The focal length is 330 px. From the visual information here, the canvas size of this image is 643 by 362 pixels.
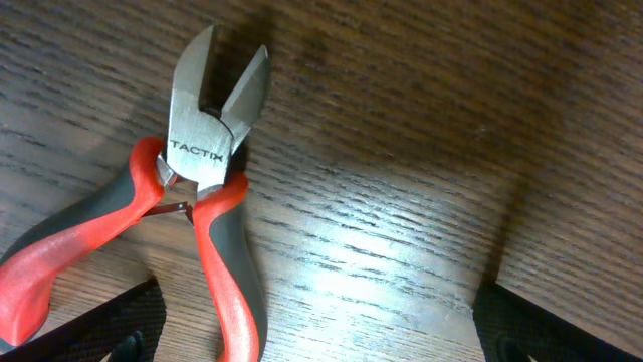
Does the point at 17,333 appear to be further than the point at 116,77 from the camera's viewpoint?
Yes

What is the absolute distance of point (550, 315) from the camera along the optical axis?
0.234ft

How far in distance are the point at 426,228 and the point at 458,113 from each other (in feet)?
0.102

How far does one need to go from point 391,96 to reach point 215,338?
9.4 cm

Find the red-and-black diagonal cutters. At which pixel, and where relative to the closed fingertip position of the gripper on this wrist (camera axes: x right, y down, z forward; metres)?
(206,162), offset (-0.022, -0.038, -0.029)

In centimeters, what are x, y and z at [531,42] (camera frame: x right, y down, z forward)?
(4.2, -2.7, 6.4)

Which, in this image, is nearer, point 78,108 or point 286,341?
point 78,108

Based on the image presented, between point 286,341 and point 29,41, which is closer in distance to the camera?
point 29,41

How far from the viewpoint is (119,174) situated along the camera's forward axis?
2.83 inches

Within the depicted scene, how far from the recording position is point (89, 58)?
6.6cm

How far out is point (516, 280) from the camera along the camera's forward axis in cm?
9.4

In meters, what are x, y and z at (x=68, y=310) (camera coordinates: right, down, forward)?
(-0.078, 0.041, 0.101)

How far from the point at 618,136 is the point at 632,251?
0.038 metres

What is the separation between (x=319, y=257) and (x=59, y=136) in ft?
0.228

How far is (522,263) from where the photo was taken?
9.1cm

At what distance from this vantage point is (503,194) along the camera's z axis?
8.1cm

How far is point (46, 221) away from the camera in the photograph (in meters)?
0.077

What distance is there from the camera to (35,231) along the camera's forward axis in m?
0.077
